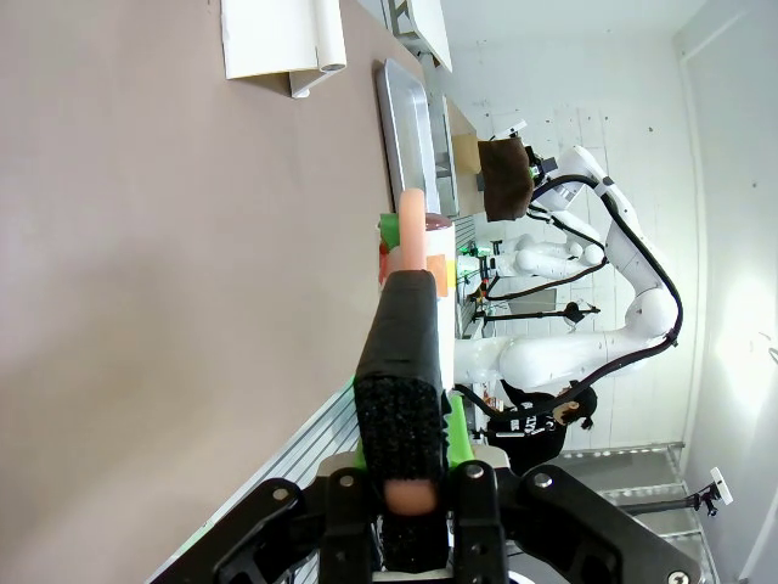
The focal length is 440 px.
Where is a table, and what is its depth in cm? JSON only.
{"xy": [170, 281], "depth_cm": 28.6}
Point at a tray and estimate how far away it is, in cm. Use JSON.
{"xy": [406, 122], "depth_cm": 89.4}
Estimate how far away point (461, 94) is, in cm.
392.2
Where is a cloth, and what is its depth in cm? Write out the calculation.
Pixel: (507, 175)
Opposite edges: (482, 180), (531, 175)
Size in the image = √((531 - 482)² + (180 - 175)²) = 49 px
Actual size ≈ 9.2 cm
Distance from the camera = focal length · actual size / size in the image = 440 · 9.2 / 49 = 82.6 cm
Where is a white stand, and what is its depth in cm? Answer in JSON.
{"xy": [283, 41], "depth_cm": 34.2}
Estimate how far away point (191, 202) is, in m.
0.306
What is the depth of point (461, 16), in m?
3.395
